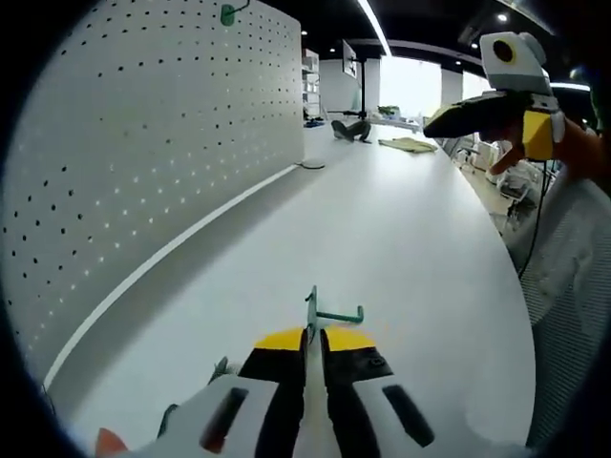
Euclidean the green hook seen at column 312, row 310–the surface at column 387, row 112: 4021 mm
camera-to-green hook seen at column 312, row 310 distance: 141 mm
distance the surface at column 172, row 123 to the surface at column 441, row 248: 346 mm
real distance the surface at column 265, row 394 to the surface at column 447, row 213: 334 mm
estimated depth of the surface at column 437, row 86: 3349 mm
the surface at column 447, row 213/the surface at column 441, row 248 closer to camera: The surface at column 441, row 248
